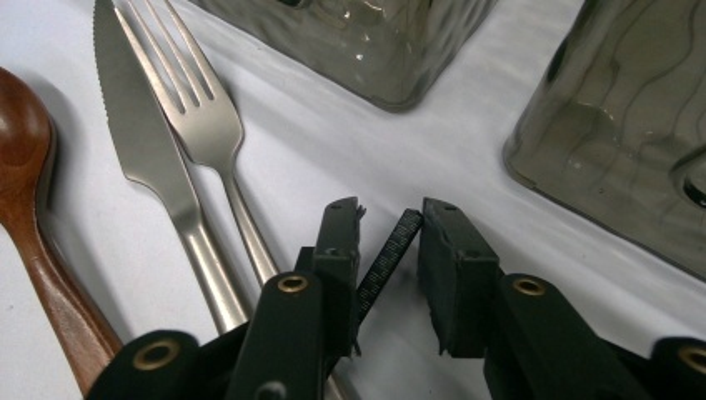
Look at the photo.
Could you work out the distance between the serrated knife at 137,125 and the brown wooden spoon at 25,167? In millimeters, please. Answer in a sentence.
The serrated knife at 137,125 and the brown wooden spoon at 25,167 sit about 37 mm from each other.
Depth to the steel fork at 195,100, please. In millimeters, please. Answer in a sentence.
Seen from the camera, the steel fork at 195,100 lies at a depth of 140 mm.
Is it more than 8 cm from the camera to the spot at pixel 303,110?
yes
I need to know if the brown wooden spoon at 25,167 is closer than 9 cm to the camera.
no
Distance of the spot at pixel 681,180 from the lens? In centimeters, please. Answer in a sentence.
From the lens, the spot at pixel 681,180 is about 7.9 cm away.
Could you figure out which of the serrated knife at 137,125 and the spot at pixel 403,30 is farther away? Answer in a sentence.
Depth comparison of the serrated knife at 137,125 and the spot at pixel 403,30: the farther is the serrated knife at 137,125.
